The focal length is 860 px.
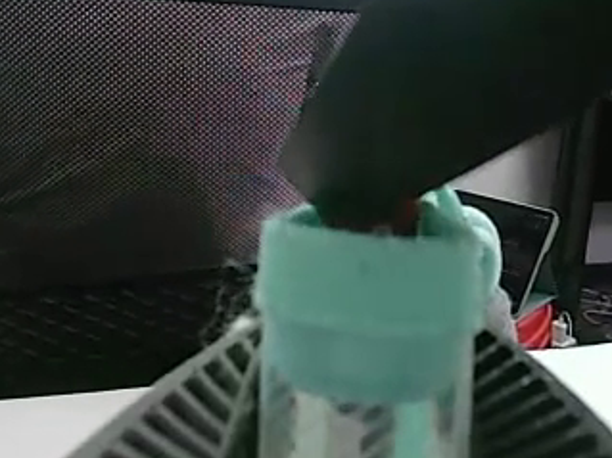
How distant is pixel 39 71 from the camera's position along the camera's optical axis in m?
0.656

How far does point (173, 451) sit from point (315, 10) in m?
0.585

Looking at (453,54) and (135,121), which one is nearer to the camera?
(453,54)

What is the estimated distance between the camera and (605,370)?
1.770ft

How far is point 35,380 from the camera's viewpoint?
2.411 ft

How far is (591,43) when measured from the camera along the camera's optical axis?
0.085m

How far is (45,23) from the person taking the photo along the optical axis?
0.634m

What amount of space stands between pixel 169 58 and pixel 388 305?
1.950 ft

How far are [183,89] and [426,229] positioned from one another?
593 mm

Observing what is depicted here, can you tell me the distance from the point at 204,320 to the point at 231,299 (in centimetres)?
2.9

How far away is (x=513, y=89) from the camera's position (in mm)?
89

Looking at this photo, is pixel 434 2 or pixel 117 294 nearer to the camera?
pixel 434 2

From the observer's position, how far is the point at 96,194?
72.1 centimetres

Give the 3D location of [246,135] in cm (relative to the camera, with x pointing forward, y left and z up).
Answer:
(71.8, 4.9, 7.8)

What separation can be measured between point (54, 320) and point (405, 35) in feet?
2.251

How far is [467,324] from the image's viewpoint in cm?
10.5

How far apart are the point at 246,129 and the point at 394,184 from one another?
2.037 ft

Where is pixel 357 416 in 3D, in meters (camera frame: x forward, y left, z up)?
(0.105, -0.006, -0.022)

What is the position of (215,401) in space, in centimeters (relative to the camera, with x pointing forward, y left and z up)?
(10.9, 1.1, -2.1)

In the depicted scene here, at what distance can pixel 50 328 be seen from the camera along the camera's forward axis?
2.405 feet
